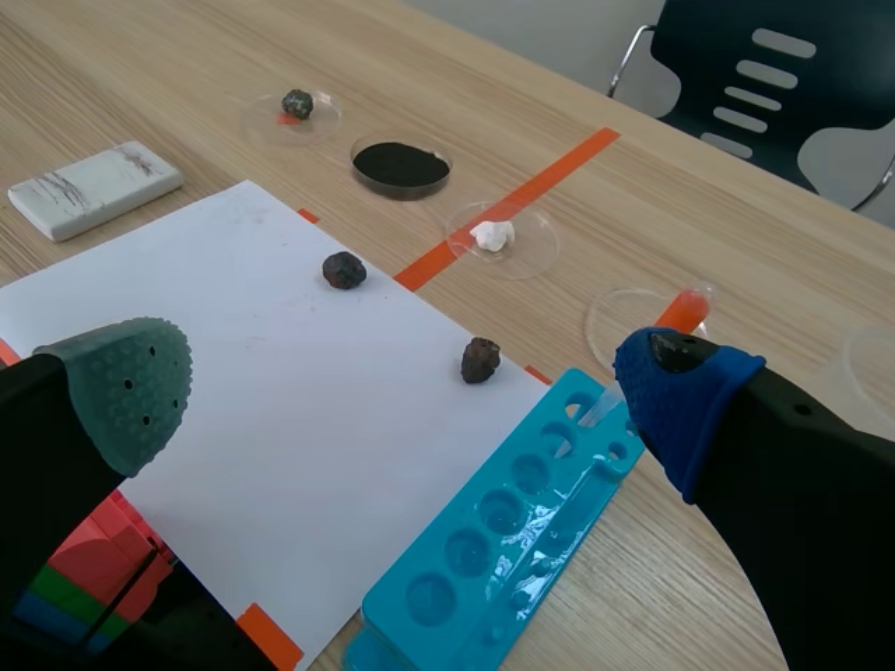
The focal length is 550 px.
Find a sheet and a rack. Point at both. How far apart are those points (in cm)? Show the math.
Sheet: pixel (265, 365), depth ≈ 33.5 cm
Rack: pixel (504, 544), depth ≈ 21.3 cm
Offset across the image ≈ 15.0 cm
Depth offset = 33.5 − 21.3 = 12.2 cm
Distance = √(offset across the image² + depth offset²) = √(15.0² + 12.2²) = 19.3 cm
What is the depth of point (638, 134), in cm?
57.1
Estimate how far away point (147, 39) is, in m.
0.58
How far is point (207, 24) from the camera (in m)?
0.61
